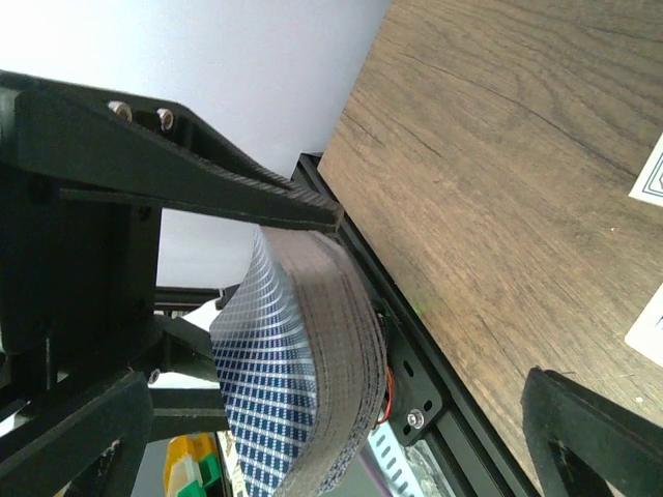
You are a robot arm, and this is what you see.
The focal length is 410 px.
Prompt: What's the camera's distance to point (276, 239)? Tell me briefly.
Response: Point (276, 239) sits about 9.3 centimetres away.

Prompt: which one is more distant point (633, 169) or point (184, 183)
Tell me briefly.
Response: Point (633, 169) is deeper.

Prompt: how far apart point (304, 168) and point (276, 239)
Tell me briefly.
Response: It's about 50.5 centimetres.

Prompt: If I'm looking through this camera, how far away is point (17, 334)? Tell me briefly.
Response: That's 10.5 centimetres.

